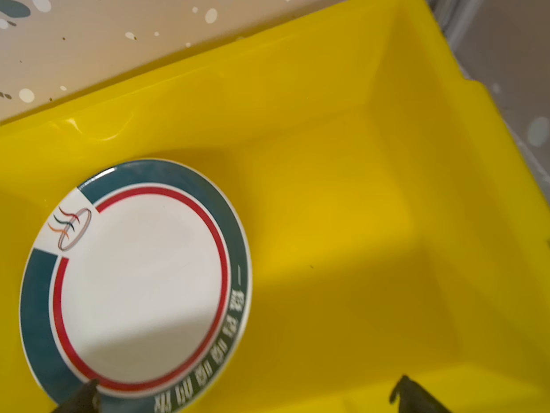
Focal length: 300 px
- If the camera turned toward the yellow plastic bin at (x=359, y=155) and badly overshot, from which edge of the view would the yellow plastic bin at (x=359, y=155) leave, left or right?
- Left.
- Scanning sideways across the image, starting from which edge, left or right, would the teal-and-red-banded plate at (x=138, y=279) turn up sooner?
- Left.
